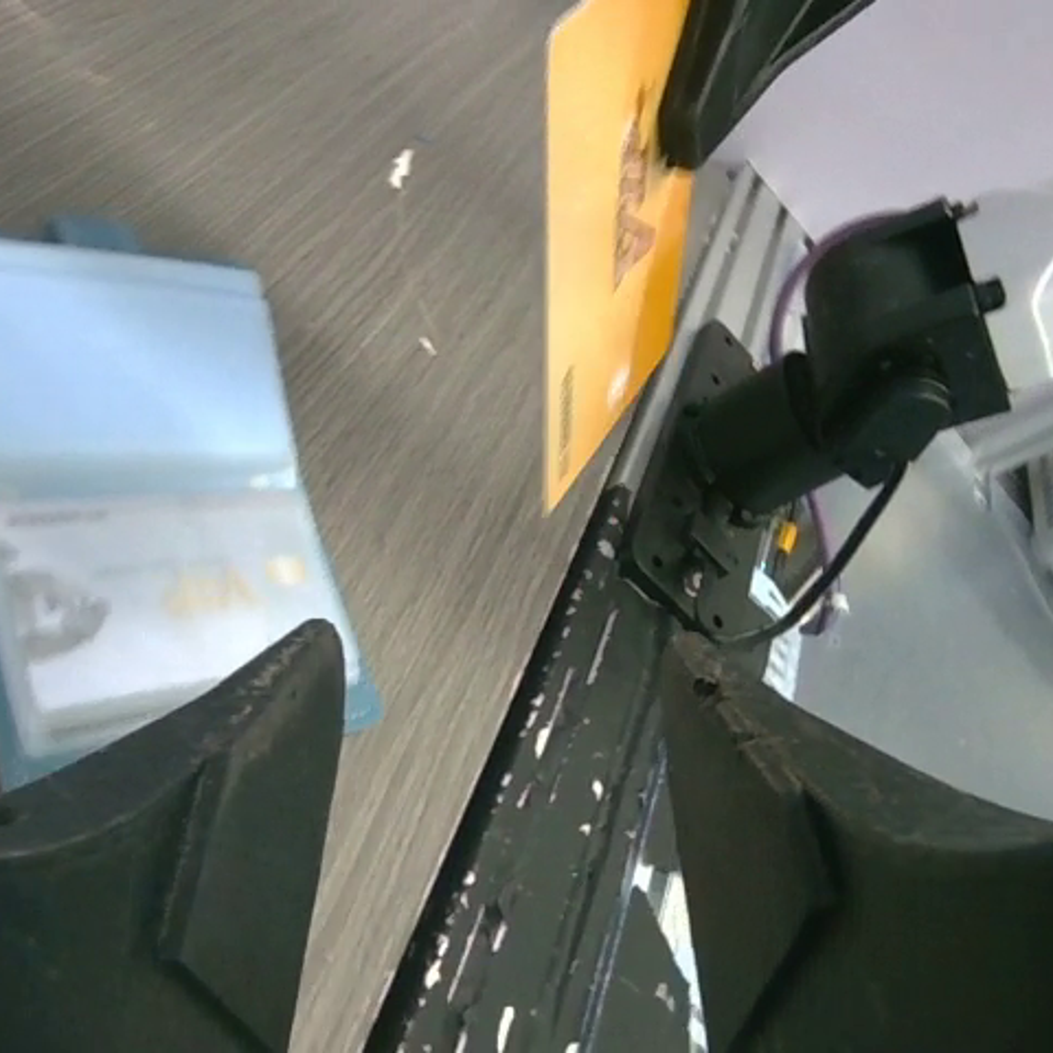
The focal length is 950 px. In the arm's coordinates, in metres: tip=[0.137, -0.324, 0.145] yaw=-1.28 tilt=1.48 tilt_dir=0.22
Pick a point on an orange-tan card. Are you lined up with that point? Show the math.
Orange-tan card: at (615, 187)
Where the gripper would land if lowered vertically: (163, 831)
Error right in the picture ≈ -0.017 m, after correcting for the viewing angle (in raw pixels, the point is right of the landing spot)
Error up in the picture ≈ 0.051 m
Picture right, in the arm's axes = (cos(yaw), sin(yaw)) = (cos(-1.28), sin(-1.28)) = (0.287, -0.958)
Picture up, in the arm's axes = (-sin(yaw), cos(yaw)) = (0.958, 0.287)
Move = error right × picture right + error up × picture up = -0.017 × (0.287, -0.958) + 0.051 × (0.958, 0.287) = (0.044, 0.031) m
Target = tip + move = (0.137, -0.324) + (0.044, 0.031) = (0.181, -0.293) m
Length of the move = √(0.044² + 0.031²) = 0.054 m
Lined up (within 0.02 m)? 0.054 ≥ 0.02, so no
